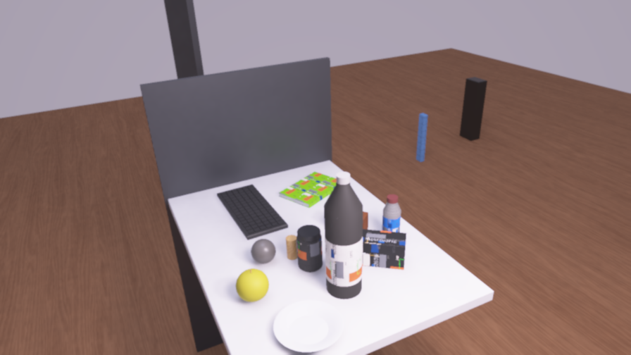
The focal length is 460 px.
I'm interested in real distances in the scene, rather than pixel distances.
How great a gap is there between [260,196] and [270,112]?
0.992ft

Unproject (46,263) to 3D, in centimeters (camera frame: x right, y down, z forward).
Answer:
(-143.8, 46.2, 246.7)

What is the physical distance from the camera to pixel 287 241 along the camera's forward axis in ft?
3.998

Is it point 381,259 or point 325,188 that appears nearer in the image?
point 381,259

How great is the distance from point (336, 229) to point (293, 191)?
561 millimetres

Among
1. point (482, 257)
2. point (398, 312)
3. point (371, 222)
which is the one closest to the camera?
point (398, 312)

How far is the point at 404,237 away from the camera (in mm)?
1189

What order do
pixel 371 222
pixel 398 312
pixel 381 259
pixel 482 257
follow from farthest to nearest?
pixel 482 257, pixel 371 222, pixel 381 259, pixel 398 312

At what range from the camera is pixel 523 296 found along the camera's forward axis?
2.115m

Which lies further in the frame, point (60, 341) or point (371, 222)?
point (60, 341)

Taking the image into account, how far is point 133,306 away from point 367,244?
57.12 inches

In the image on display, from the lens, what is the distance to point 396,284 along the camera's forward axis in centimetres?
114.1

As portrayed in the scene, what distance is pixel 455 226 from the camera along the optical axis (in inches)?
104.15

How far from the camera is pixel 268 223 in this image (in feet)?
4.516

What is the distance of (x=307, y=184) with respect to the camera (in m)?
1.598

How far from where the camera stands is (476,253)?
7.929ft

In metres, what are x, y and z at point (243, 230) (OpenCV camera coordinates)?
(-0.212, 0.156, 1.354)

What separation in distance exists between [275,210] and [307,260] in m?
0.319

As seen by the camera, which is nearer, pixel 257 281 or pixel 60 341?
pixel 257 281

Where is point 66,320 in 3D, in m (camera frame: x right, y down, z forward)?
(-1.126, 0.645, 2.085)

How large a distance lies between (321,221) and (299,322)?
1.390 ft

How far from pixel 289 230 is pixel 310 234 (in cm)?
23.1

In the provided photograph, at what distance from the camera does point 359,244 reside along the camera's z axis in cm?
104.6
